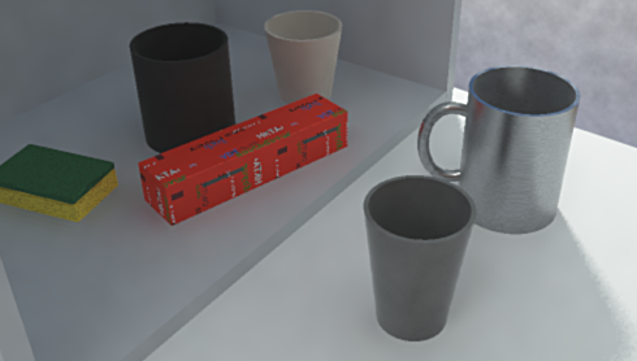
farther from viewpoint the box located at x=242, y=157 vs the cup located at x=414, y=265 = the box
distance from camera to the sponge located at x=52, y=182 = 0.588 meters
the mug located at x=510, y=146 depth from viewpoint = 0.542 meters
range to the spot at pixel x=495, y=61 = 1.977 meters
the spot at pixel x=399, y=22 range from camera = 0.747 meters
